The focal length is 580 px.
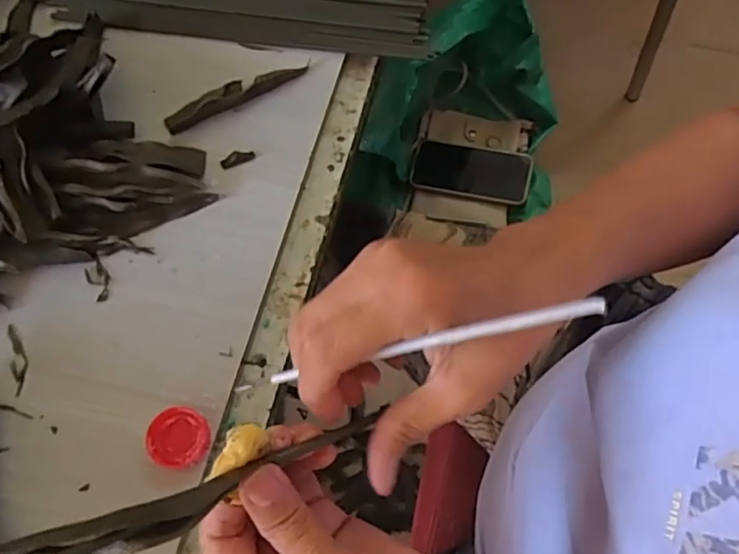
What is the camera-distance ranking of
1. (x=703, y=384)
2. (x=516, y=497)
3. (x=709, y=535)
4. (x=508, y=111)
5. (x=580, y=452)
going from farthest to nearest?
1. (x=508, y=111)
2. (x=516, y=497)
3. (x=580, y=452)
4. (x=703, y=384)
5. (x=709, y=535)

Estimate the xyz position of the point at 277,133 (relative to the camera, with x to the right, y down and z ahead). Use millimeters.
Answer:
(-64, -99, 405)

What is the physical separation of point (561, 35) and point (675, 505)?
67.56 inches

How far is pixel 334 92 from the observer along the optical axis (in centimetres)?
43.3

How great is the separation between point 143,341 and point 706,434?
0.971 feet

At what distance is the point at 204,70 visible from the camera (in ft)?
1.40

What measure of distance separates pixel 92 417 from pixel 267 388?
99 millimetres

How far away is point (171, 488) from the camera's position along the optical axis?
12.49 inches

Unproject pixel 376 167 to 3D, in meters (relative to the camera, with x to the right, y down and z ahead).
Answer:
(0.010, -0.155, 0.827)

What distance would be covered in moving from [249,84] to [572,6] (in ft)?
4.83

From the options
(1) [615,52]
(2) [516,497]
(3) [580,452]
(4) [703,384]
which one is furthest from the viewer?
(1) [615,52]

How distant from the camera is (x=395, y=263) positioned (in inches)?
9.06

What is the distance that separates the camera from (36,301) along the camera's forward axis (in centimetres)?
36.2

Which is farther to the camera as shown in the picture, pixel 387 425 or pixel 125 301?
pixel 125 301

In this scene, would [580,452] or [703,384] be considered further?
[580,452]

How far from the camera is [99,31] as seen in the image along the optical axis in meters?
0.43

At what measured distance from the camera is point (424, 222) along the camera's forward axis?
57.7 cm

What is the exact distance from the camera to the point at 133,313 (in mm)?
357

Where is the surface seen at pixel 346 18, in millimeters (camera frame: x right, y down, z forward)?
(-17, -194, 440)

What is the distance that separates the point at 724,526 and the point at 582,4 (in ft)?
5.52

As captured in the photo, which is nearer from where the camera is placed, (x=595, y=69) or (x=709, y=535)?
(x=709, y=535)

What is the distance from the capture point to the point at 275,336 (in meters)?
0.36

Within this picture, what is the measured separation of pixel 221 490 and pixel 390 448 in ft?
0.23
